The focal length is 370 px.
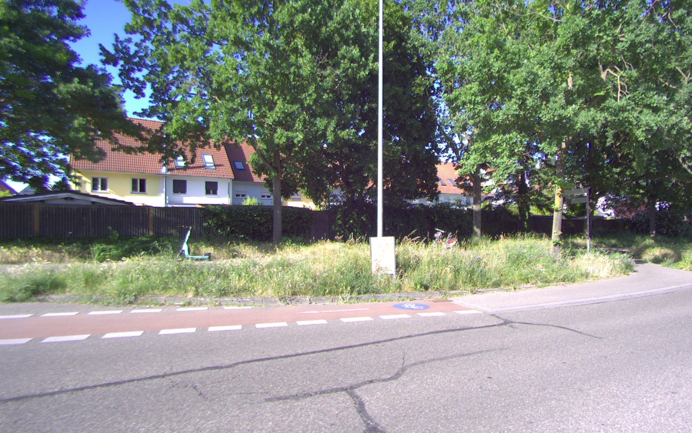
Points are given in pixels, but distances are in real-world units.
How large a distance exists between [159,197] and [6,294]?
2673 centimetres

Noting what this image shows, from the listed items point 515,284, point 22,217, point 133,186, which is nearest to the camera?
point 515,284

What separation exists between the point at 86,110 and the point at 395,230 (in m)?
16.2

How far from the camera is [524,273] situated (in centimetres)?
991

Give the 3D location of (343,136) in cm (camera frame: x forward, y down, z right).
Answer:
(1427, -293, -11)

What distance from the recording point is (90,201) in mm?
15835

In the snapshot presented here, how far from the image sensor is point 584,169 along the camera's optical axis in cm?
2351

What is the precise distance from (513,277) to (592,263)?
404 cm

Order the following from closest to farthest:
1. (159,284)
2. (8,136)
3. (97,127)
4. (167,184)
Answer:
(159,284)
(97,127)
(8,136)
(167,184)

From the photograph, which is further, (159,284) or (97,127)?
(97,127)

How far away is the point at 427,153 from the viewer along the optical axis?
2273 cm

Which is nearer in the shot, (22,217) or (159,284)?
(159,284)

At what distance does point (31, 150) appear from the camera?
64.0 feet

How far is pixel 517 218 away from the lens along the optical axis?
28.5 metres

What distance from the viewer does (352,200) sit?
900 inches

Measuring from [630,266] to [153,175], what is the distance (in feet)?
110

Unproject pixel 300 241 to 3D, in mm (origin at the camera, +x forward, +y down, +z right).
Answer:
(17039, 1088, -2075)

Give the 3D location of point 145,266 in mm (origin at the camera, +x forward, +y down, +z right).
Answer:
(8352, 1066, -4486)

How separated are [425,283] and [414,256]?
1.56 metres

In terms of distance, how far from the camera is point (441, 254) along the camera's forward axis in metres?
9.89

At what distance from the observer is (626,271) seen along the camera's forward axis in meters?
11.8

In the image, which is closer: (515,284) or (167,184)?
(515,284)

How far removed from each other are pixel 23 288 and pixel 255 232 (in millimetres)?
11398
